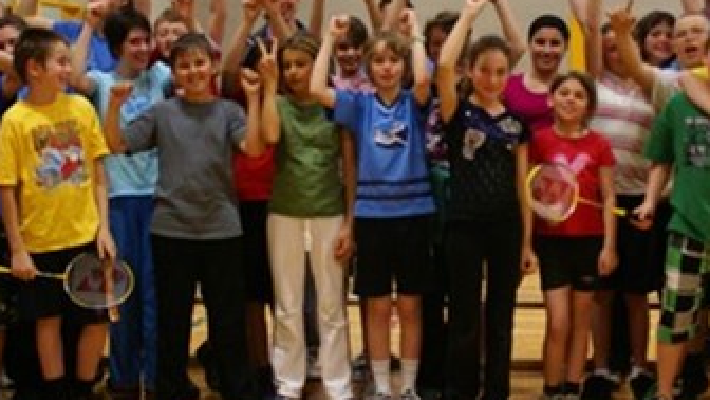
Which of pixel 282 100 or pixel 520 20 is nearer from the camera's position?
pixel 282 100

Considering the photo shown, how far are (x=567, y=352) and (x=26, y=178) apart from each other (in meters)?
2.63

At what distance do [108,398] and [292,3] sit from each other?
2.23 meters

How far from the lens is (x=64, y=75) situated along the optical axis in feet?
19.3

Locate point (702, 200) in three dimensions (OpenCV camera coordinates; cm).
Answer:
(154, 0, 574)

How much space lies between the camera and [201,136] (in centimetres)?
604

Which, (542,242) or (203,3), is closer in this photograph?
(542,242)

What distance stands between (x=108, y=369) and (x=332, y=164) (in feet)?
5.23

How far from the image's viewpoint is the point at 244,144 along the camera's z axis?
604 centimetres

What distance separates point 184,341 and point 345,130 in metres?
1.24

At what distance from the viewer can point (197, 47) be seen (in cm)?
601

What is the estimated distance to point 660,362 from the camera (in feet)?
19.6

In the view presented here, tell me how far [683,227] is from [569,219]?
1.77 ft

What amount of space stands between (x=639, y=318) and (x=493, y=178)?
1.23 m

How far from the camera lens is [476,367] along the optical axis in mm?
6053

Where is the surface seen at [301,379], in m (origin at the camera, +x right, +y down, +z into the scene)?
(-0.26, 0.85, 6.24)

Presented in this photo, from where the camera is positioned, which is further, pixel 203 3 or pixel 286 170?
pixel 203 3

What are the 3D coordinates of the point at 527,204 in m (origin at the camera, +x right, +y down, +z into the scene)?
(0.79, 0.02, 5.96)

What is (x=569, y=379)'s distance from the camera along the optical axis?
6.17 m

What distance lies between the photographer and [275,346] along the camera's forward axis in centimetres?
619

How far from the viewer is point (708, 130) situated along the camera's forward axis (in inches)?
226
